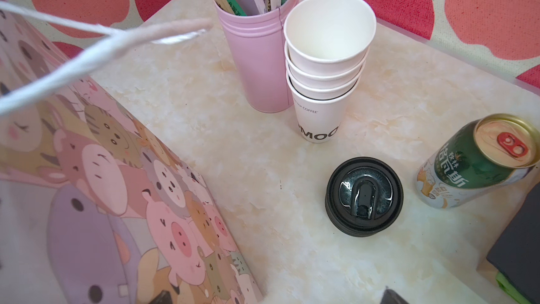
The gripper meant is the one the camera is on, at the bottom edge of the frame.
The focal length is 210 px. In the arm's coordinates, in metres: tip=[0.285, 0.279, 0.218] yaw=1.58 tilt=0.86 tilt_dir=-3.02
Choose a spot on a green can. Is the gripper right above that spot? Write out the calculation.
Green can: pixel (482, 160)
Spot straight below the gripper: (293, 282)
Gap right in the picture ≈ 0.183 m
Gap up in the picture ≈ 0.100 m
Picture right, in the arm's axes = (cos(yaw), sin(yaw)) = (cos(1.58), sin(1.58)) = (-0.009, 1.000)
Picture up, in the arm's axes = (-sin(yaw), cos(yaw)) = (-1.000, -0.009)
Move = gap right · picture right + gap up · picture up = 0.183 · (-0.009, 1.000) + 0.100 · (-1.000, -0.009) = (-0.102, 0.182) m
Goal = tip + move = (0.285, 0.279) + (-0.102, 0.182) = (0.183, 0.461) m
Distance to move = √((-0.102)² + 0.182²) = 0.209 m
Lined up (within 0.02 m)? 0.209 ≥ 0.02, so no
